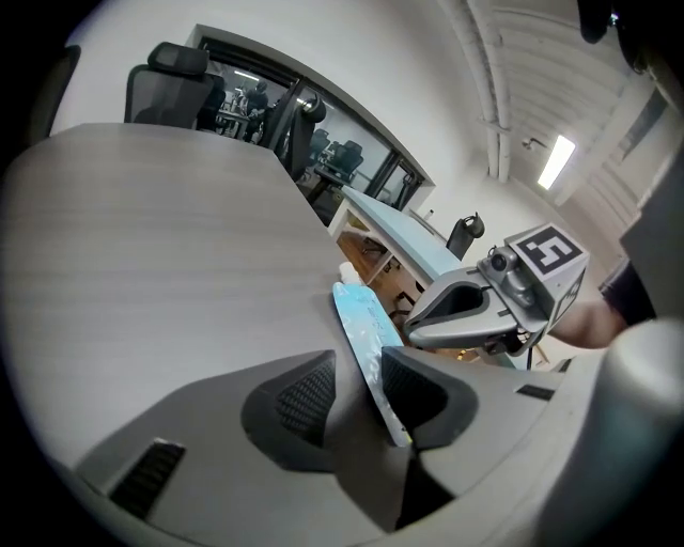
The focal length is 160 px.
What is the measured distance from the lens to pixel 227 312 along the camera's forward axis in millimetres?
89

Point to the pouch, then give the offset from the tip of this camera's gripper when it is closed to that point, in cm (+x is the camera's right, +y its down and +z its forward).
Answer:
(363,330), offset (0.0, -0.2, 1.8)

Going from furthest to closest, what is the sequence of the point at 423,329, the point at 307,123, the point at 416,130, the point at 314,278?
the point at 416,130, the point at 307,123, the point at 314,278, the point at 423,329

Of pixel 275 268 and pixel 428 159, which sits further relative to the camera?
pixel 428 159

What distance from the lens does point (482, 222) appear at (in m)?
1.173

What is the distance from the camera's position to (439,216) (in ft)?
10.045

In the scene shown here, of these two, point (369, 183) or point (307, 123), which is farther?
point (369, 183)

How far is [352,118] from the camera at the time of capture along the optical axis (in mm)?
1411

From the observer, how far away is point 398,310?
1.536 meters

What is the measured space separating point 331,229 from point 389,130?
1515 mm

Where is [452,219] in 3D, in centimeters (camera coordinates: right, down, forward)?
(200.7, -99.7, 294.3)

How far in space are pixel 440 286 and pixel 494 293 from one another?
0.057 meters

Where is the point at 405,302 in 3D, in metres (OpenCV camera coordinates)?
(0.577, 0.396, 1.758)

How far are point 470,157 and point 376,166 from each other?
213.1 centimetres

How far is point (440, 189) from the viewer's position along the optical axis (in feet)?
8.900

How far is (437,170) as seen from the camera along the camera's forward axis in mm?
2262

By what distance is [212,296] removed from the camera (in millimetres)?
89

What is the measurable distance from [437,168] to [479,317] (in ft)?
9.724
